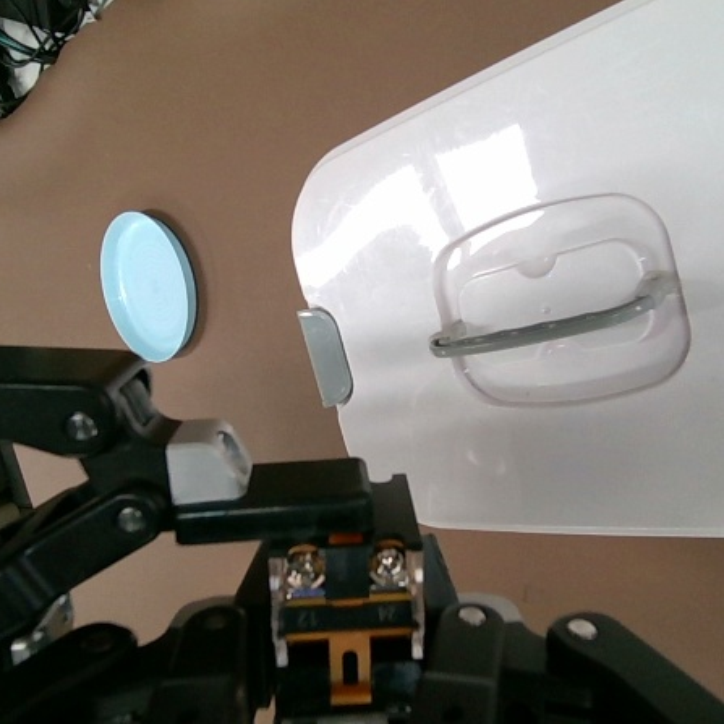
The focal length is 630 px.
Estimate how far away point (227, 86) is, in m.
0.625
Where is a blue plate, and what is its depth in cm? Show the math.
Location: (149, 287)
Opposite edges: (130, 212), (167, 359)
Apparent span = √((167 - 130)² + (359 - 212)²) = 152 px
True span ≈ 18.0 cm
Distance = focal length · true span / apparent span = 630 · 18.0 / 152 = 74.6 cm
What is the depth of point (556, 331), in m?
0.297
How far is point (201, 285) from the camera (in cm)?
71.6
